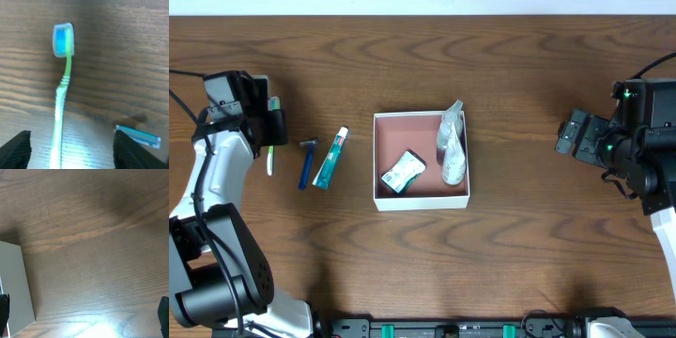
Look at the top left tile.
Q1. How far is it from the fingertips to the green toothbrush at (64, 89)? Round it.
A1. 10cm

